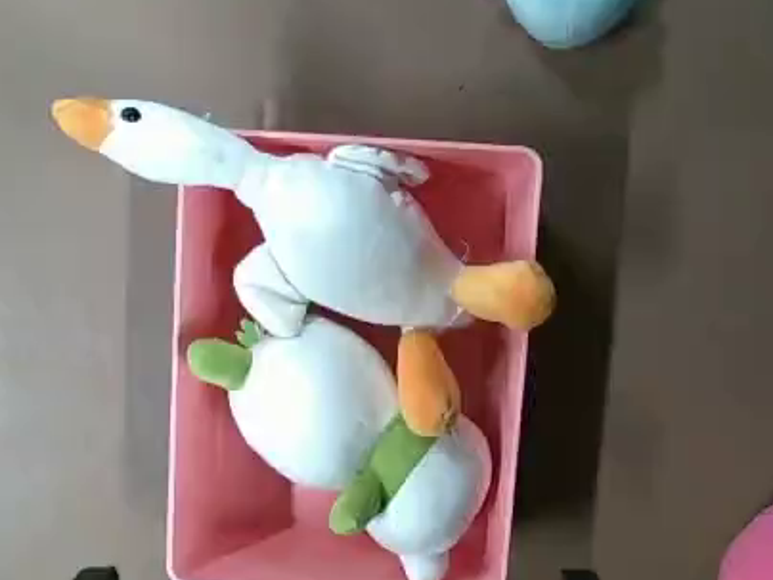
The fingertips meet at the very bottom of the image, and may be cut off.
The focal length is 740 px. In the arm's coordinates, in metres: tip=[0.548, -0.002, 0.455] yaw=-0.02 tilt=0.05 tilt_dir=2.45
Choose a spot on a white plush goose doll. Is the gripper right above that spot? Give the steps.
White plush goose doll: at (351, 245)
Spot straight below the gripper: (396, 339)
Offset right in the picture ≈ -0.027 m
Offset up in the picture ≈ 0.071 m
Picture right, in the arm's axes = (cos(yaw), sin(yaw)) = (cos(-0.02), sin(-0.02)) = (1.000, -0.020)
Picture up, in the arm's axes = (-sin(yaw), cos(yaw)) = (0.020, 1.000)
Move = offset right × picture right + offset up × picture up = -0.027 × (1.000, -0.020) + 0.071 × (0.020, 1.000) = (-0.026, 0.072) m
Goal = tip + move = (0.548, -0.002) + (-0.026, 0.072) = (0.522, 0.070) m
Distance to move = √((-0.026)² + 0.072²) = 0.077 m
Lined up (within 0.02 m)? 0.077 ≥ 0.02, so no
